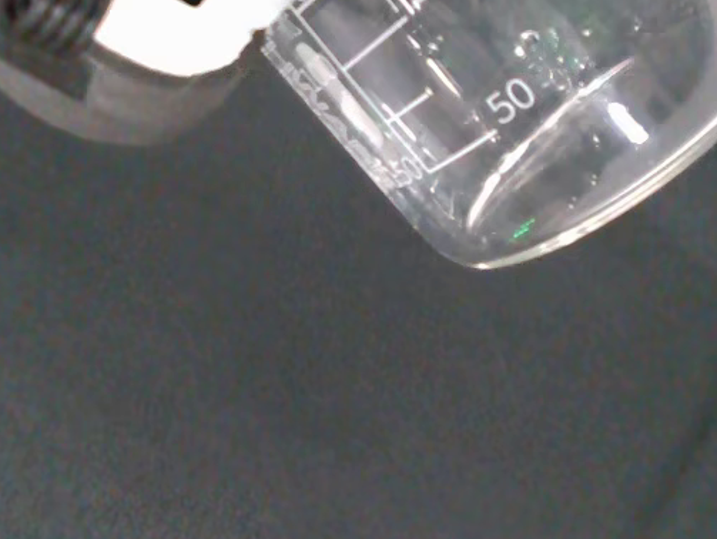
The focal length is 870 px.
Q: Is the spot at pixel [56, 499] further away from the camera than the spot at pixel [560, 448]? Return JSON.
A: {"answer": false}
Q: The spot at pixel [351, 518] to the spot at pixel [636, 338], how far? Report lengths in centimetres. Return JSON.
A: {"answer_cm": 11.8}
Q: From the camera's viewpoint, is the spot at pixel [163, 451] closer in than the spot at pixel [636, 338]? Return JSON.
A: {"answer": true}
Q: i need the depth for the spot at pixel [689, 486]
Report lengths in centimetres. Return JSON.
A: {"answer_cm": 31.2}
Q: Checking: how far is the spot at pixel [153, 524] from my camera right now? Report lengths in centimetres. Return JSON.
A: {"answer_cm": 25.8}
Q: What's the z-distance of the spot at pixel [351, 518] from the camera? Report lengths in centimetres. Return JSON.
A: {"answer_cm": 27.6}
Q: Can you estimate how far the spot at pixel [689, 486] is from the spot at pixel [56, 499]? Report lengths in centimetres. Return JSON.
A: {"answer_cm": 21.4}
